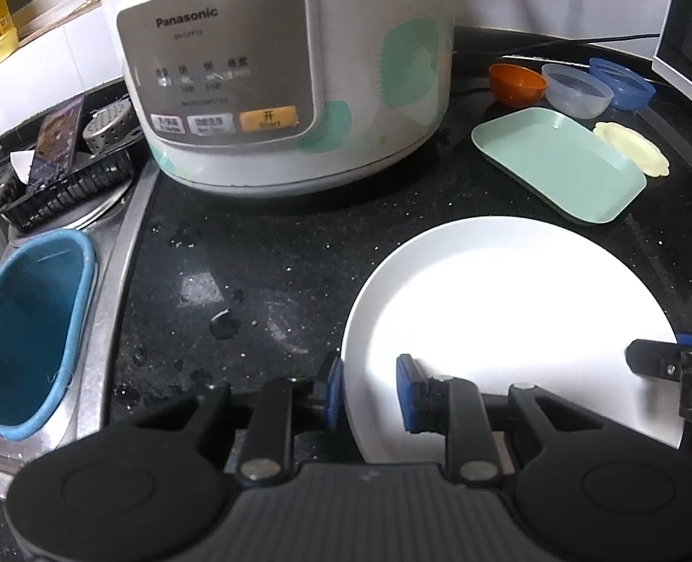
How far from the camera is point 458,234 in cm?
19.5

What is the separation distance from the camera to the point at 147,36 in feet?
0.459

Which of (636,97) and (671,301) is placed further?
(636,97)

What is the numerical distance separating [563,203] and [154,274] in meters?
0.303

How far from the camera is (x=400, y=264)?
188 mm

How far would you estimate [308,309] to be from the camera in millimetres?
208

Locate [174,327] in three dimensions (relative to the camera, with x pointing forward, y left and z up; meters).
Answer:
(0.206, 0.103, -0.028)

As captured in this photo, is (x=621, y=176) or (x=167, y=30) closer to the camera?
(x=167, y=30)

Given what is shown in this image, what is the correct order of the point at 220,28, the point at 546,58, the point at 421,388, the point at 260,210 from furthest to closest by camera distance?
the point at 546,58 > the point at 260,210 > the point at 220,28 > the point at 421,388

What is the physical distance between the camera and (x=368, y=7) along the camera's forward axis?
0.476 feet

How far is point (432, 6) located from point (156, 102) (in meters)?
0.168

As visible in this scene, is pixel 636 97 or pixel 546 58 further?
pixel 546 58

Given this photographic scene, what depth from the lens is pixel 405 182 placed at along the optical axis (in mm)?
266

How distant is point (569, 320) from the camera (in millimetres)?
172

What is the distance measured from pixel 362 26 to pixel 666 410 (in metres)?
0.246

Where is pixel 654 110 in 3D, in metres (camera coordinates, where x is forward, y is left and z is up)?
(0.370, -0.462, 0.256)

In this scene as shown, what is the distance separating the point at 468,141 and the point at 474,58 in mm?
234

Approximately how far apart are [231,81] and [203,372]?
15.2cm

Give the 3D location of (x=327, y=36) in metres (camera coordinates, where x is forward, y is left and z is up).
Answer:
(0.151, 0.011, 0.117)

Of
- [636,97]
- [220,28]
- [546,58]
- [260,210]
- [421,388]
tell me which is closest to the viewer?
[421,388]

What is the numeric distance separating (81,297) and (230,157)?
0.527 feet

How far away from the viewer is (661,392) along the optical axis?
13.2 cm

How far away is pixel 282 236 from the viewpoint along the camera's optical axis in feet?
0.794
